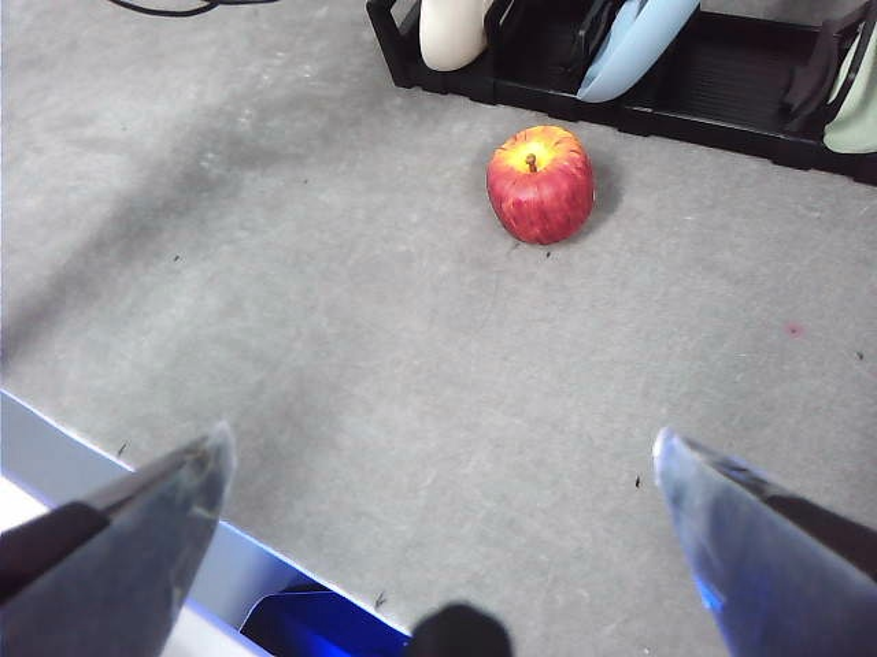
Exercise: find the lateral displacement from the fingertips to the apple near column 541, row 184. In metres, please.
right: 0.06 m
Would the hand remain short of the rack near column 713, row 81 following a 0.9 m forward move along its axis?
nope
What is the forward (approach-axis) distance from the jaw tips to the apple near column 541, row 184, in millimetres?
about 273 mm
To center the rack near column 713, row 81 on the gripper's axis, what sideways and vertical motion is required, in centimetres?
right: 20 cm, up: 8 cm
